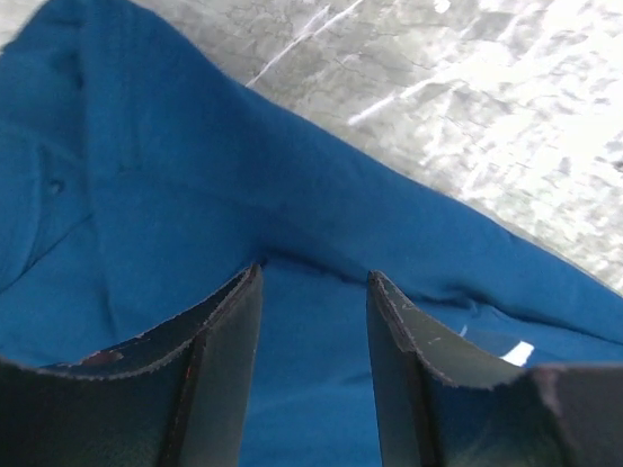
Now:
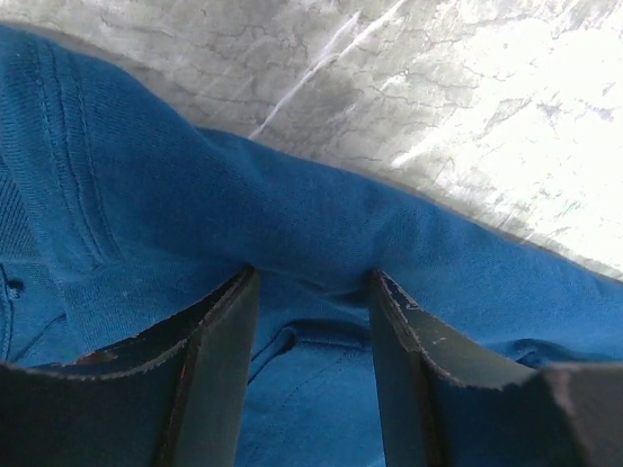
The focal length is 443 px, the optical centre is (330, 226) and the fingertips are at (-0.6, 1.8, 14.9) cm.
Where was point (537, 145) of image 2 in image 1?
[455, 124]
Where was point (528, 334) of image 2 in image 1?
[456, 279]
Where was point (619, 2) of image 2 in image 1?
[506, 25]
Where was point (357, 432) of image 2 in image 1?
[316, 353]
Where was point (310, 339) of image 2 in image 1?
[279, 261]
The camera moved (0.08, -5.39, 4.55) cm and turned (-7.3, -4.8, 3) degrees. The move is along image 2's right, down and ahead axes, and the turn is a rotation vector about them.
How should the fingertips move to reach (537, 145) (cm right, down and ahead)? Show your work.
In image 1: (455, 124)
Lens distortion: small
Corrected for the turn = (455, 124) rotated by (7.3, 4.8, -3) degrees = (495, 51)
Parallax in y = 51 - 145 = -94 px
Pixels from centre = 51 - 226 = -175 px
Depth = (focal length * move down - pixels from centre * move ahead) / parallax = (443 * (-5.39) - (-175) * 4.55) / (-94) = (-2387.77 - (-796.25)) / (-94) = -1591.52 / (-94) = 16.9 cm
Right of the camera = (x - centre x) * depth / focal length = (537 - 330) * 16.9 / 443 = 7.9 cm
Down from the camera = (y - centre y) * depth / focal length = (145 - 226) * 16.9 / 443 = -3.1 cm
Offset = (right, down, depth) - fingertips = (7.9, -3.1, 16.9) - (-0.6, 1.8, 14.9) = (8.5, -4.9, 2.0) cm
Is that point where the fingertips would close? no
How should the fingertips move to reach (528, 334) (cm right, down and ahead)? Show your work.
In image 1: (456, 279)
Lens distortion: small
Corrected for the turn = (456, 279) rotated by (7.3, 4.8, -3) degrees = (497, 215)
Parallax in y = 215 - 334 = -119 px
Pixels from centre = 215 - 226 = -11 px
Depth = (focal length * move down - pixels from centre * move ahead) / parallax = (443 * (-5.39) - (-11) * 4.55) / (-119) = (-2387.77 - (-50.05)) / (-119) = -2337.72 / (-119) = 19.6 cm
Right of the camera = (x - centre x) * depth / focal length = (528 - 330) * 19.6 / 443 = 8.8 cm
Down from the camera = (y - centre y) * depth / focal length = (334 - 226) * 19.6 / 443 = 4.8 cm
Offset = (right, down, depth) - fingertips = (8.8, 4.8, 19.6) - (-0.6, 1.8, 14.9) = (9.4, 3.0, 4.7) cm
Is that point where the fingertips would close? no
